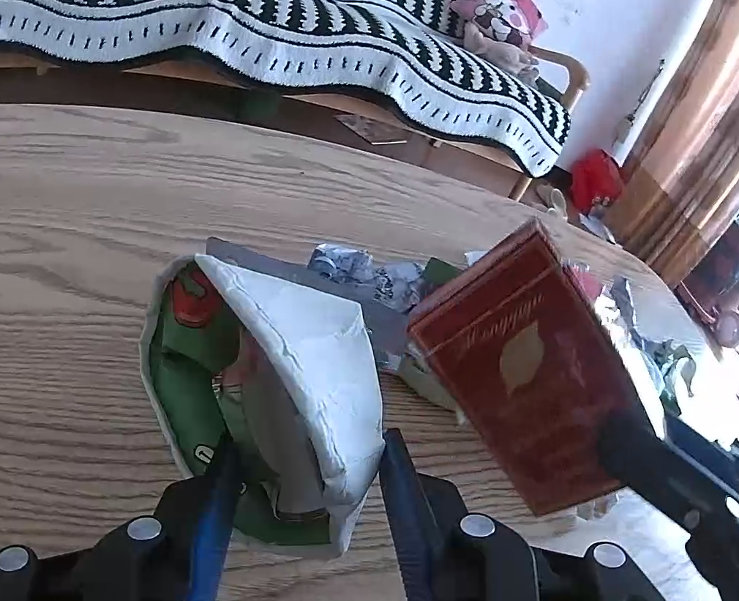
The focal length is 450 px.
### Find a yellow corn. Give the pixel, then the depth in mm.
This image doesn't seem to have a yellow corn in it.

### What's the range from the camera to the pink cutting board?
I don't see a pink cutting board.

### Between the spot at (622, 64) and the spot at (630, 443), which is further from where the shot was taken?
the spot at (622, 64)

### Find the green-and-white paper bag. Give the pixel, then the depth in mm.
(275, 370), 88 millimetres

